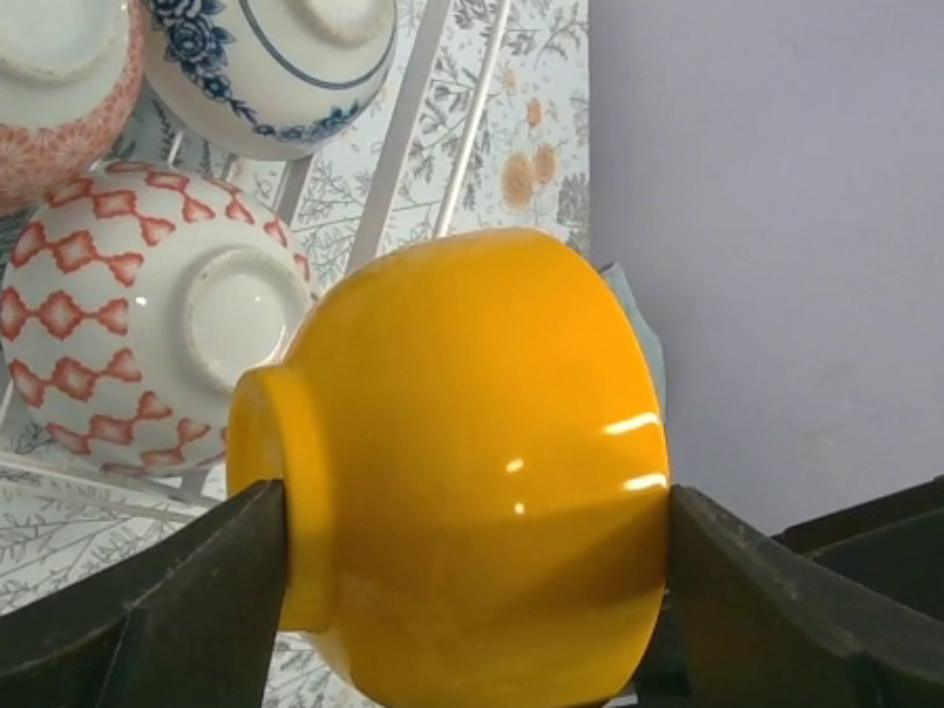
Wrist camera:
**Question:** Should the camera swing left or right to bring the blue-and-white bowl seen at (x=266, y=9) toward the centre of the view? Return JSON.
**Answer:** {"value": "left"}

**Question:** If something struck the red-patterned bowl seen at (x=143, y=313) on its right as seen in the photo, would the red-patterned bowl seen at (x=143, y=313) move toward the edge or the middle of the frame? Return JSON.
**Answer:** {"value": "the edge"}

